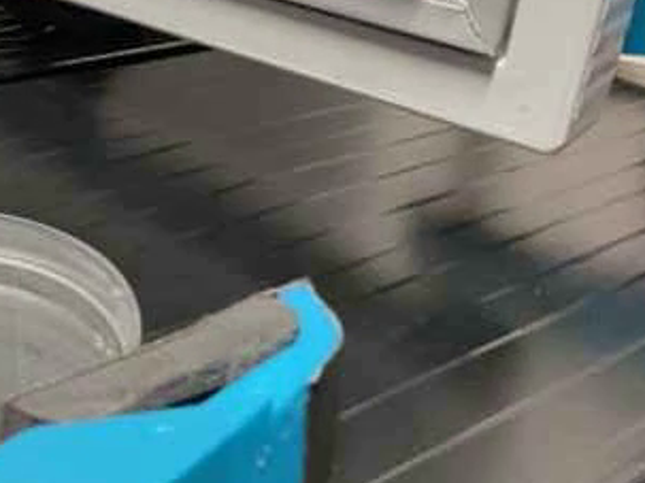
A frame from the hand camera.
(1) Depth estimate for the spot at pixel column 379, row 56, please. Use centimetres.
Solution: 24.3 centimetres
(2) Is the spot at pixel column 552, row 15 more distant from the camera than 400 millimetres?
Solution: no
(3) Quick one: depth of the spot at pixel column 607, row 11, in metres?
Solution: 0.210 metres
